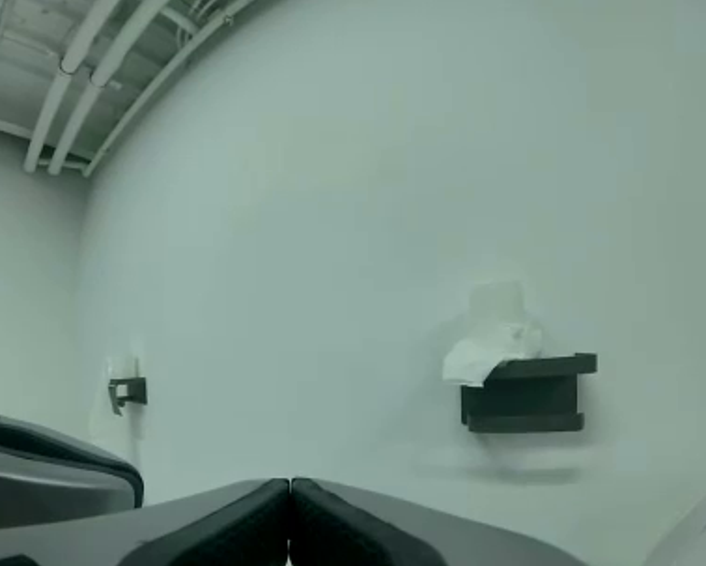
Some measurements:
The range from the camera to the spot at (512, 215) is 18.1 in.
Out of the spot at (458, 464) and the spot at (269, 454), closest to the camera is the spot at (458, 464).
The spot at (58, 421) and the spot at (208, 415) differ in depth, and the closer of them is the spot at (208, 415).
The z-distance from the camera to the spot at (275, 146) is 28.4 in.
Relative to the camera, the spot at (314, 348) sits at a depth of 21.5 in.
